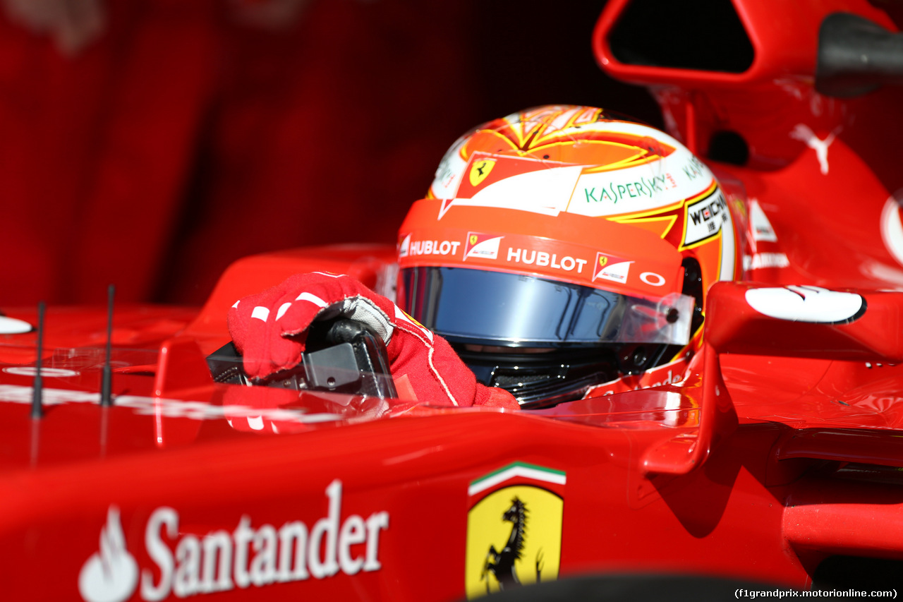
What depth would a depth sensor at the camera report for the racing helmet at x=566, y=250?
roughly 1.33 m
0.6 m: is the racing helmet at x=566, y=250 wider than that? Yes or no?
no
Camera distance of the helmet visor strip?
roughly 1.31 m
